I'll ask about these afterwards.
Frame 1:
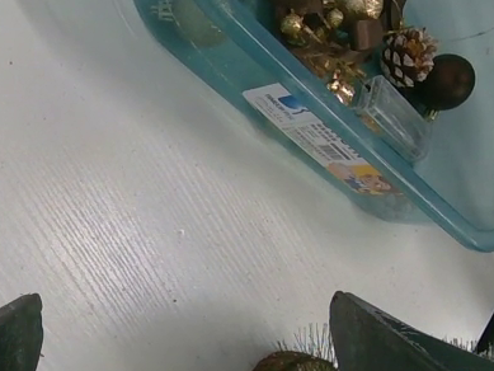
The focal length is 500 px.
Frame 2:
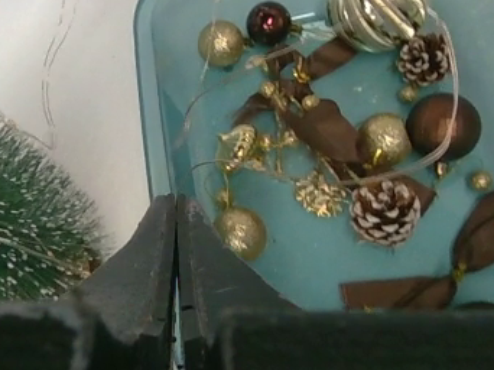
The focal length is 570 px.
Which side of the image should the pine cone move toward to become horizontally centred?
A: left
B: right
A

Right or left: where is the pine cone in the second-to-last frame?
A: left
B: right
B

